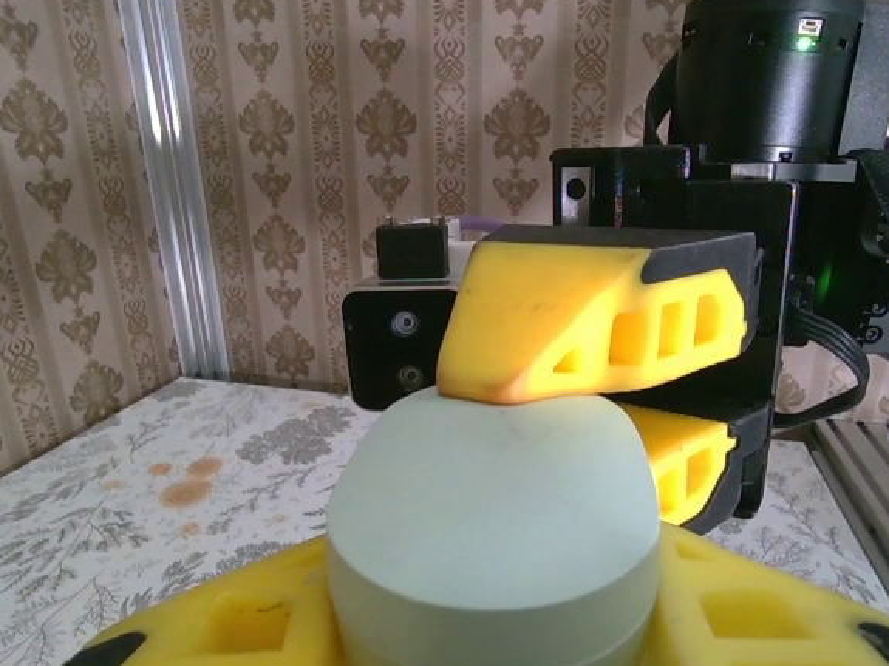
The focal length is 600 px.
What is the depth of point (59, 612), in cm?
37.7
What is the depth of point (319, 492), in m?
0.505
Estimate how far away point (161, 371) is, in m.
0.723
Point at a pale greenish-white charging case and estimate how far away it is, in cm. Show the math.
Position in the image: (493, 532)
Endpoints: (330, 549), (656, 549)
Span in the image = 656 - 330 = 326 px
Real span ~ 3.5 cm
Distance from the camera = focal length * real span / span in the image = 600 * 3.5 / 326 = 6.4 cm
